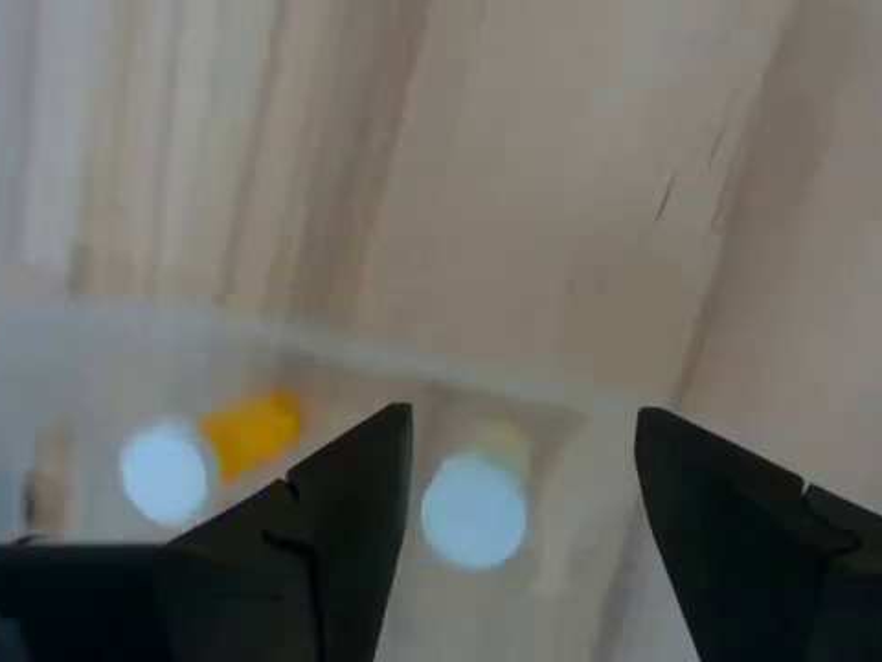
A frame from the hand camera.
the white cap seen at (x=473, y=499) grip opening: 0.026 meters
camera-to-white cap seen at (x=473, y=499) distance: 0.142 meters
